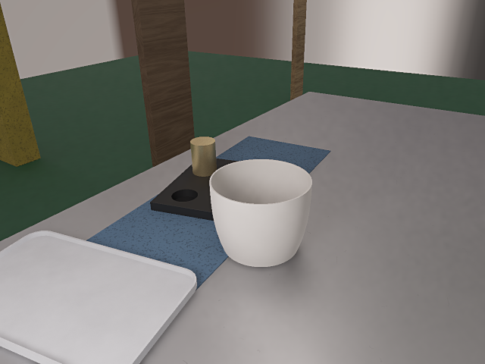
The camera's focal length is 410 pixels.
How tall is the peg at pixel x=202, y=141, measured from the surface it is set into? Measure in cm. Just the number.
6
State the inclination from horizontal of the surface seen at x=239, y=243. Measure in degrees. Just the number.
81
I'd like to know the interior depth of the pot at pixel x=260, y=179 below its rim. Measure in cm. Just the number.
11
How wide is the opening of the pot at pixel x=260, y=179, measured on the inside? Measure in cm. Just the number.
14
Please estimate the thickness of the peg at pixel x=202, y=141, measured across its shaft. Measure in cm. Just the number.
5
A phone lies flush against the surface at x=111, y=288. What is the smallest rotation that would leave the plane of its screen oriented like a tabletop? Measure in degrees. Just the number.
0
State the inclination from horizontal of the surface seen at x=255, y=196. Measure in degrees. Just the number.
81
